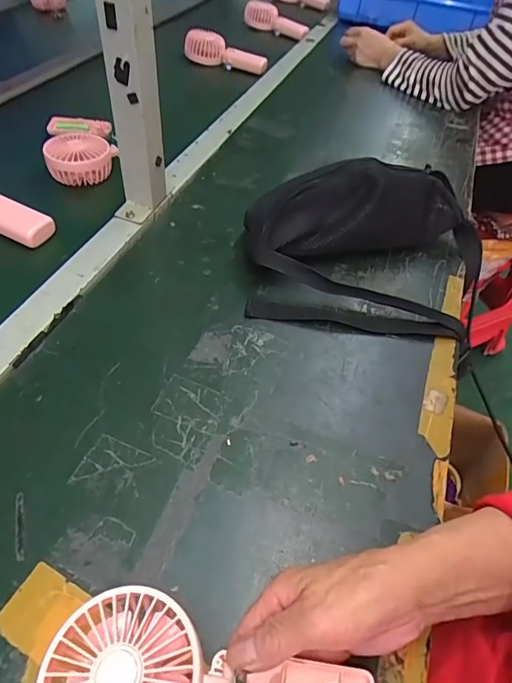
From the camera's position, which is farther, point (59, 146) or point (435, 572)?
point (59, 146)

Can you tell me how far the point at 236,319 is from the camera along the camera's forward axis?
19.11 inches

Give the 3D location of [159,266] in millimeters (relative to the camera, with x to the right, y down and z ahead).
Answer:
(-115, -89, 533)

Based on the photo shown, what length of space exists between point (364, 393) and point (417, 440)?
0.205 feet

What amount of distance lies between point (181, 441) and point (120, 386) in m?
0.083

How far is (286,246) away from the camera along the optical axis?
51.3 centimetres

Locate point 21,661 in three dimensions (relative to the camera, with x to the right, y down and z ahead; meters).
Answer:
(-0.147, 0.200, 0.281)

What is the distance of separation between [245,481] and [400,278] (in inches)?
12.54

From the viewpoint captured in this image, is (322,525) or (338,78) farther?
(338,78)

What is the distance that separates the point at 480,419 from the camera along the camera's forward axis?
0.886 meters

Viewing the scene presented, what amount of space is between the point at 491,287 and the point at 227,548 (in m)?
1.077

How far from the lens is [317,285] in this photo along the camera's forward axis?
0.499 meters

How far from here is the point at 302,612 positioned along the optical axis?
0.808 ft

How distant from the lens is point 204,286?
51.8 centimetres

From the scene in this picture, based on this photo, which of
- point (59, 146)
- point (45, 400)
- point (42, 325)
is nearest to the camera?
point (45, 400)

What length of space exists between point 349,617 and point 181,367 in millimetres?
265

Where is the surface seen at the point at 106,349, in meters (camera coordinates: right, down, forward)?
(-0.150, 0.008, 0.451)

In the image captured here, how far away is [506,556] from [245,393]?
234 millimetres

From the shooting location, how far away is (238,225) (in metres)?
0.595

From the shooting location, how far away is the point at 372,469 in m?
0.382

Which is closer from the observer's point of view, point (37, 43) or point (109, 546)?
point (109, 546)

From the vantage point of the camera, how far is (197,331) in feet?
1.558

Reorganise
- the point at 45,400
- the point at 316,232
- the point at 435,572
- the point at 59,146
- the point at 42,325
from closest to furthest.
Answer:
1. the point at 435,572
2. the point at 45,400
3. the point at 42,325
4. the point at 316,232
5. the point at 59,146
